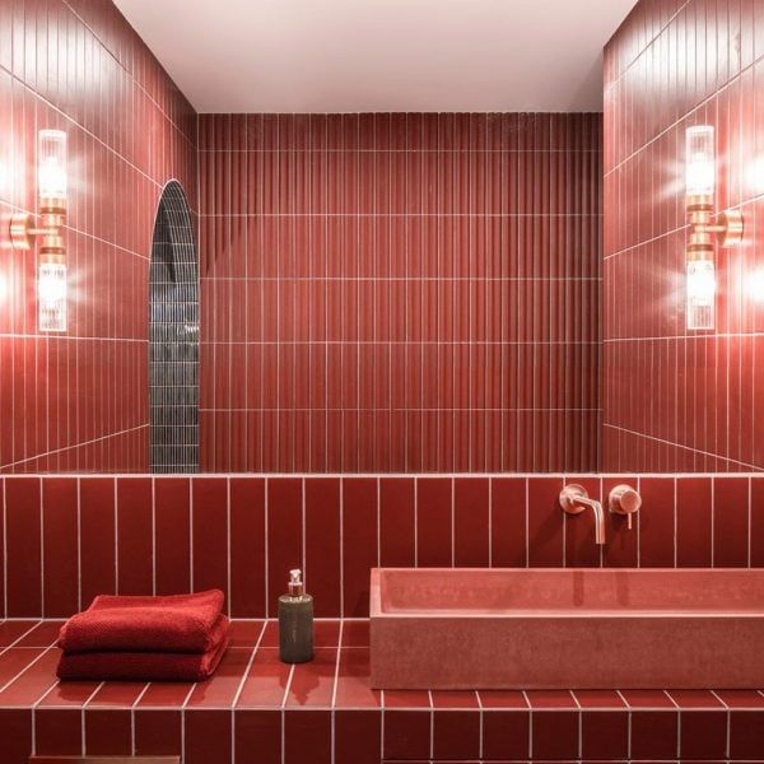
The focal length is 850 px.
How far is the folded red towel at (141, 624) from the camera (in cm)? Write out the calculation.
Edges: (67, 619), (224, 618)
Physical span ≈ 28.9 cm
Span in pixels = √((224 − 67)² + (619 − 618)²) = 157 px
Distance from the camera = focal length × physical span / span in pixels = 850 × 28.9 / 157 = 156.5 cm
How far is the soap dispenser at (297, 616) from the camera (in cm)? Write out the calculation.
Edges: (296, 568), (295, 664)
Physical span ≈ 18.8 cm
Span in pixels = √((296 − 295)² + (664 − 568)²) = 96 px
Distance from the camera = focal length × physical span / span in pixels = 850 × 18.8 / 96 = 166.5 cm
